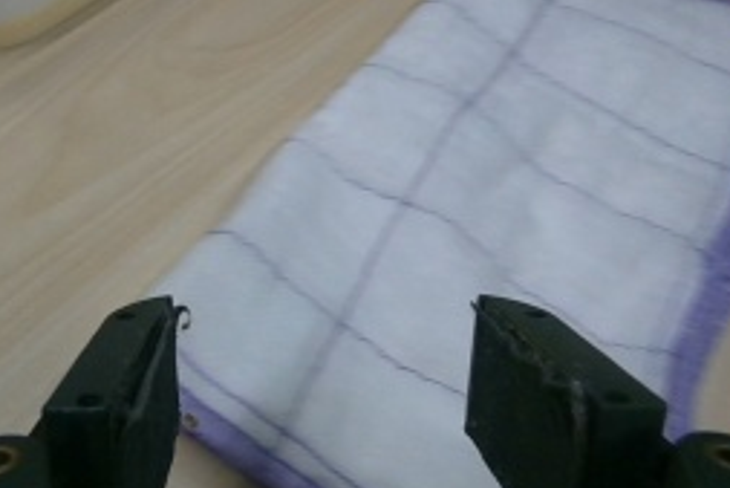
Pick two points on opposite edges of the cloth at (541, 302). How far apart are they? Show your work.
Real size ≈ 14.0 cm
Endpoints: (237, 210), (707, 352)
Apparent size = √((707 − 237)² + (352 − 210)²) = 491 px
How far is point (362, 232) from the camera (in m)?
0.187
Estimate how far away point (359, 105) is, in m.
0.215
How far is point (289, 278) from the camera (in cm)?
17.6
